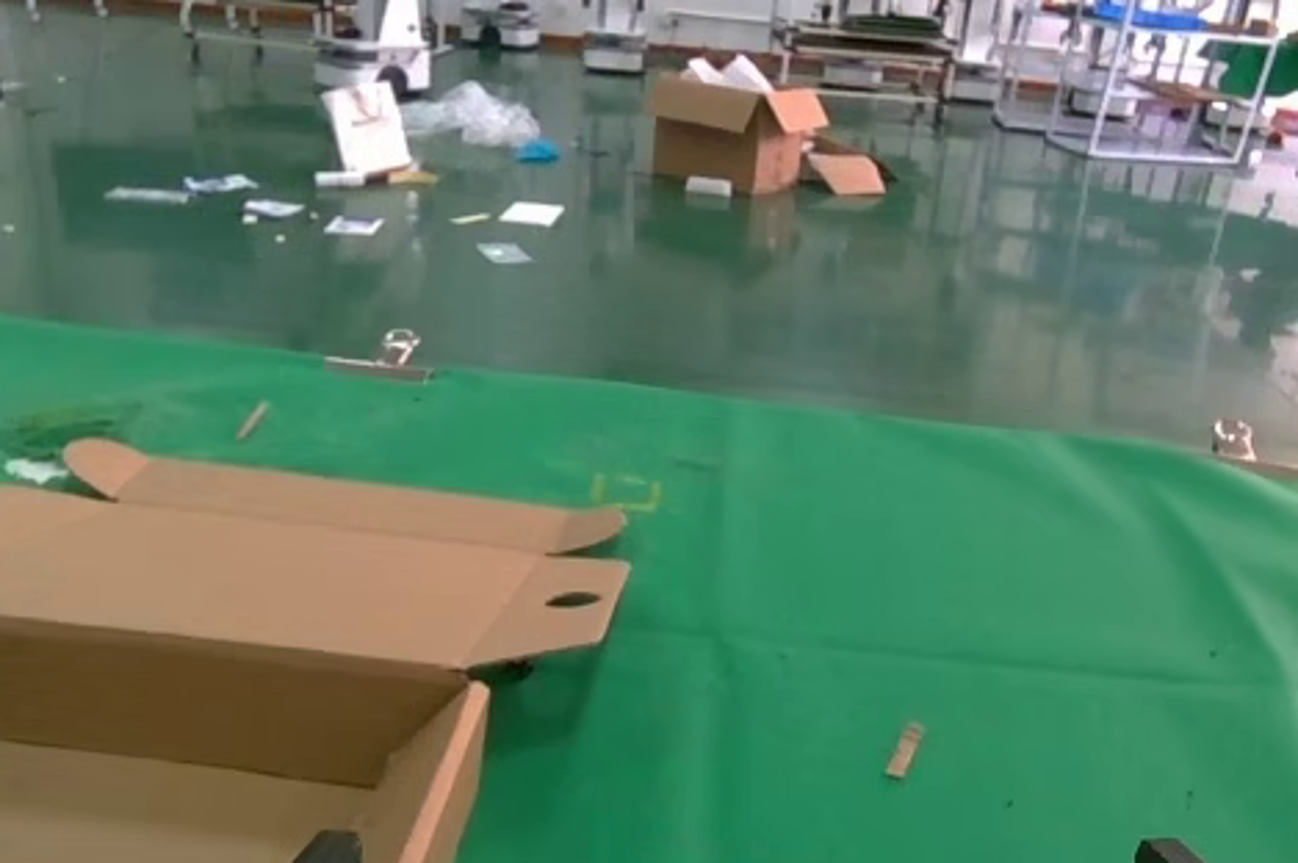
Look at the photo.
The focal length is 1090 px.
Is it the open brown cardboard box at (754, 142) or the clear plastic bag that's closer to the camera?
Pretty sure it's the open brown cardboard box.
